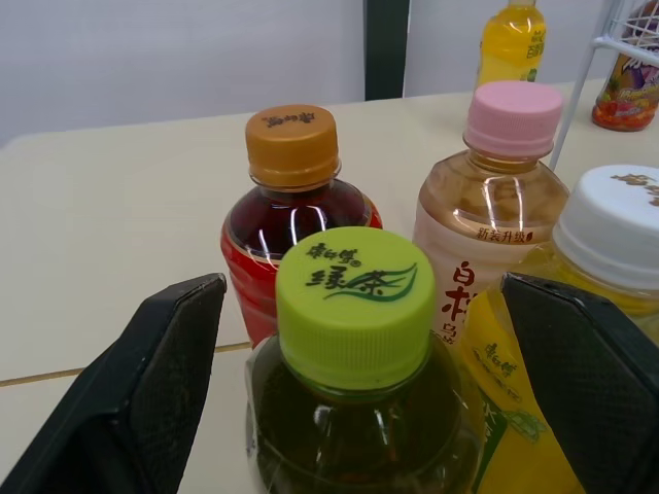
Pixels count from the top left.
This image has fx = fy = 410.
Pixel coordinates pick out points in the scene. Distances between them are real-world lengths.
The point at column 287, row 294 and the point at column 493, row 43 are 43.7 centimeters apart.
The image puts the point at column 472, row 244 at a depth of 16.0 centimeters.
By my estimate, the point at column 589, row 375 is 6.8 centimeters from the camera.
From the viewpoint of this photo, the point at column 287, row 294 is 7.7 centimeters away.
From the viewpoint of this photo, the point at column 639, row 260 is 9.1 centimeters away.
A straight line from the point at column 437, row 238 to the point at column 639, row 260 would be 8.4 centimeters long.
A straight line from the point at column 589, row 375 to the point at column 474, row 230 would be 9.4 centimeters long.
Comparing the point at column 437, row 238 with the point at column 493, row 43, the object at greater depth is the point at column 493, row 43.
